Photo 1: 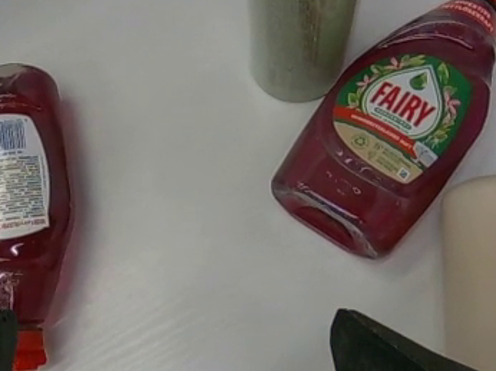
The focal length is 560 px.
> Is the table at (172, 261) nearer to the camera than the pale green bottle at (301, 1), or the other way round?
The pale green bottle
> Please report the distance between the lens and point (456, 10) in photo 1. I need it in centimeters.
About 37.6 cm
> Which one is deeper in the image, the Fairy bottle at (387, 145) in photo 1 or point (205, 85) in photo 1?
Point (205, 85) in photo 1
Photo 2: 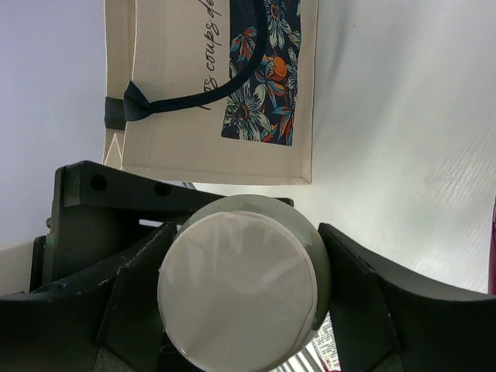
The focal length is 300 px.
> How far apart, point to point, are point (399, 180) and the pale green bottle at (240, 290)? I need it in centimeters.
About 29.0 cm
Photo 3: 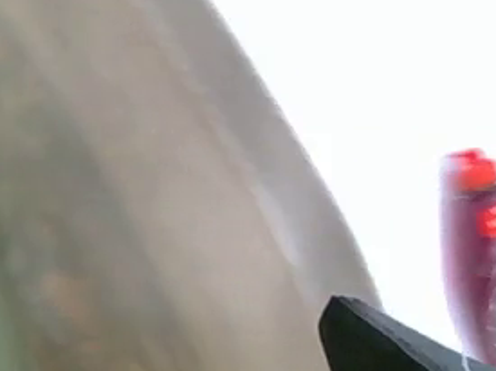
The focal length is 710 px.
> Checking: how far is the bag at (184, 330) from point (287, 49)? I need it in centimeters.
About 26.7 cm
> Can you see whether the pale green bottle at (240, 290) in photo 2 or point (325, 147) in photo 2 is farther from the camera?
Point (325, 147) in photo 2
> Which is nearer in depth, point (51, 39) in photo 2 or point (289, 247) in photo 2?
Point (289, 247) in photo 2
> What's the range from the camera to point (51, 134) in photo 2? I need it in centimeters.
About 65.9 cm
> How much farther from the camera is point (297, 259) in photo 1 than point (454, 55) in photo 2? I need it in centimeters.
9.1 cm
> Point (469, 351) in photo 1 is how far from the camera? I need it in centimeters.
About 30.3 cm
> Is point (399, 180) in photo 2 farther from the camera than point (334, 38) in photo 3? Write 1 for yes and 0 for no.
0
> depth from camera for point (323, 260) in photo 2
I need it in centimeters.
About 11.1 cm
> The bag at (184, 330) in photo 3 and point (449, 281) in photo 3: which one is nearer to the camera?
The bag at (184, 330) in photo 3
